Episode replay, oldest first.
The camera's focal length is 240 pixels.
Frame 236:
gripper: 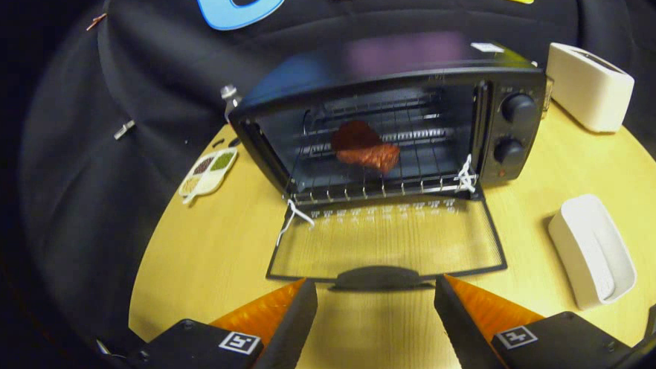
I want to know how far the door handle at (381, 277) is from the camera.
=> 254 millimetres
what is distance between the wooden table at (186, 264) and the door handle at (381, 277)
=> 363 millimetres
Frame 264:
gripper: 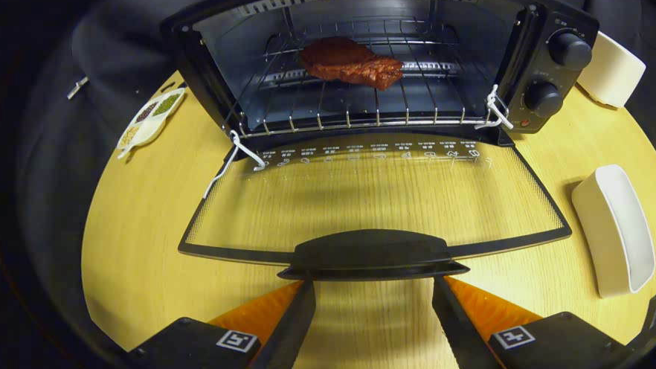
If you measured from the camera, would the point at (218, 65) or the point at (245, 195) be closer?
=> the point at (218, 65)
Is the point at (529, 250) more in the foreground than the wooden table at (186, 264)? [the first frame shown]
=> yes
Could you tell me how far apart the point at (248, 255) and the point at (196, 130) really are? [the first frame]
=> 708 millimetres
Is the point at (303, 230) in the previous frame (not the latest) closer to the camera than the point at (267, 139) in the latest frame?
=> no
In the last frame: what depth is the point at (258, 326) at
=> 90 millimetres
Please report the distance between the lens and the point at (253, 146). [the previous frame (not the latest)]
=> 265 millimetres
